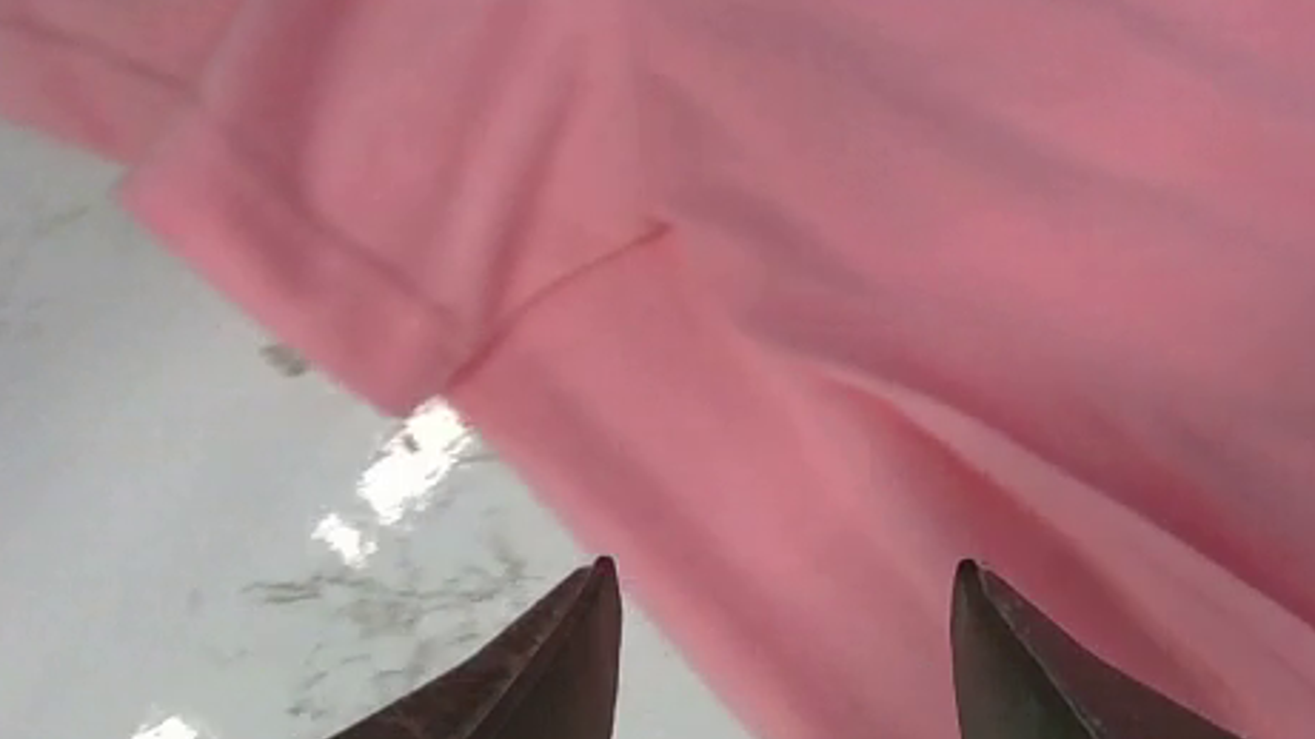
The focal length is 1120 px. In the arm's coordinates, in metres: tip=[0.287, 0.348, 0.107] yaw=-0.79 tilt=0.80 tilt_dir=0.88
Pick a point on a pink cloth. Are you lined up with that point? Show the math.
Pink cloth: at (879, 184)
Spot straight below the gripper: (826, 508)
Offset right in the picture: about 0.012 m
Offset up in the picture: about 0.069 m
Picture right, in the arm's axes = (cos(yaw), sin(yaw)) = (cos(-0.79), sin(-0.79)) = (0.704, -0.710)
Picture up, in the arm's axes = (-sin(yaw), cos(yaw)) = (0.710, 0.704)
Move = offset right * picture right + offset up * picture up = 0.012 * (0.704, -0.710) + 0.069 * (0.710, 0.704) = (0.057, 0.040) m
Goal = tip + move = (0.287, 0.348) + (0.057, 0.040) = (0.344, 0.388) m
Distance to move = sqrt(0.057^2 + 0.040^2) = 0.070 m
Lined up (within 0.02 m)? 0.070 >= 0.02, so no
